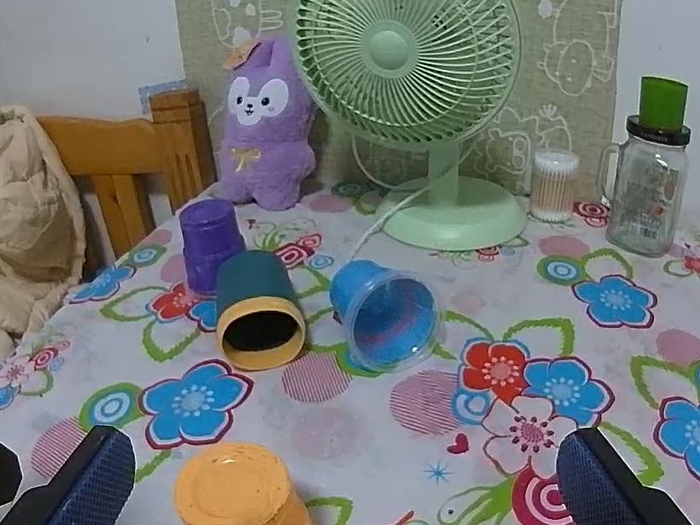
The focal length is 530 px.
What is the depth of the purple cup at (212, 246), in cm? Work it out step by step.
True span ~ 5.7 cm
Edge pixels: (184, 250), (244, 243)
Apparent span = sqrt((244 - 184)**2 + (250 - 243)**2) = 60 px
Distance = focal length * true span / apparent span = 530 * 5.7 / 60 = 50.4 cm
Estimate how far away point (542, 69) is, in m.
0.574
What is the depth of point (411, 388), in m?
0.373
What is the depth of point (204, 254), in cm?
47.3
